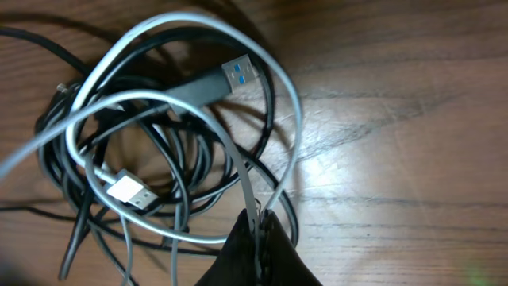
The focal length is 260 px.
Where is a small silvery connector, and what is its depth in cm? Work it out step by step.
Pixel: (129, 190)
Edges: (116, 181), (149, 204)
Size in the image = √((149 − 116)² + (204 − 181)²) = 40 px
True size ≈ 2.4 cm
Depth = focal length × true size ÷ size in the image = 260 × 2.4 ÷ 40 = 15.6 cm
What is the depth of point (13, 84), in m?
0.156
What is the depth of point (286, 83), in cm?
12.0
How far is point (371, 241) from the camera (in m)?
0.163
